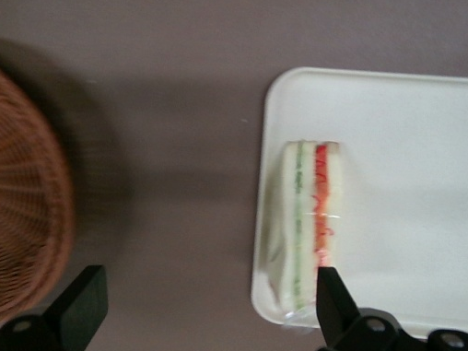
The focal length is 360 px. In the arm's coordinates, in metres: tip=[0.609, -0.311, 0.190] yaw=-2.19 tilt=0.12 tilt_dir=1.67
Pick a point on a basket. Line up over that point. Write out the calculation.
Basket: at (8, 192)
Where the gripper would land: (245, 162)
Gap right in the image: about -0.238 m
Gap up in the image: about -0.028 m
Image right, in the arm's axes = (cos(yaw), sin(yaw)) = (cos(-2.19), sin(-2.19)) = (-0.580, -0.814)
Image up, in the arm's axes = (-sin(yaw), cos(yaw)) = (0.814, -0.580)
Move = gap right * image right + gap up * image up = -0.238 * (-0.580, -0.814) + (-0.028) * (0.814, -0.580) = (0.115, 0.210) m
Goal = tip + move = (0.609, -0.311) + (0.115, 0.210) = (0.724, -0.101) m
Length of the move = sqrt(0.115^2 + 0.210^2) = 0.239 m
Already lined up (within 0.02 m)? 0.239 >= 0.02, so no
